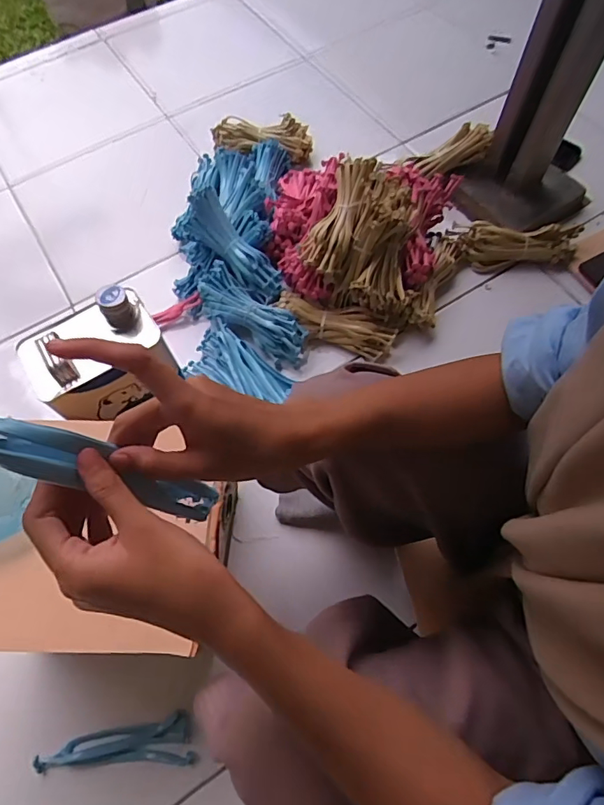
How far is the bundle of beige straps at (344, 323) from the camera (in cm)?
88.0
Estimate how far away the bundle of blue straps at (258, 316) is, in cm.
86.5
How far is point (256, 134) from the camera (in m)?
1.040
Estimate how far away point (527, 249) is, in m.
0.896
